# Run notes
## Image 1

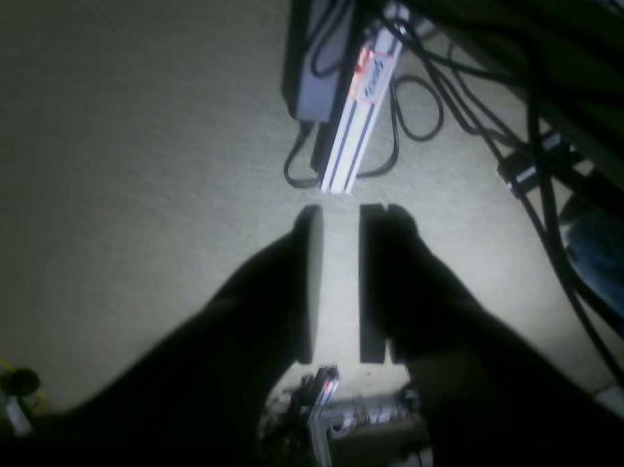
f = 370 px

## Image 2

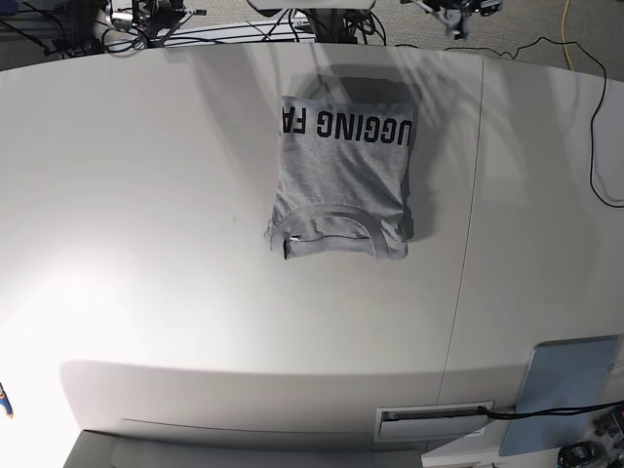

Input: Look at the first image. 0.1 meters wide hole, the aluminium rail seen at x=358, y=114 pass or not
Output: Yes.
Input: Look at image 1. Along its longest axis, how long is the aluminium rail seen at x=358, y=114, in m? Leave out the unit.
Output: 0.275
